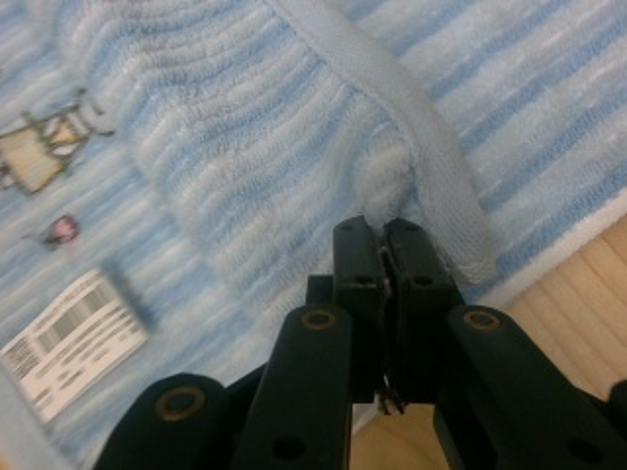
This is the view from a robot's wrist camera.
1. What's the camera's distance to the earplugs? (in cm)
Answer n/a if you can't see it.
n/a
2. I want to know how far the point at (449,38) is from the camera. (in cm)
approx. 12.8 cm
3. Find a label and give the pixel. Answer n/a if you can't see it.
(75,343)
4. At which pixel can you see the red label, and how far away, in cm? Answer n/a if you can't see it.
n/a
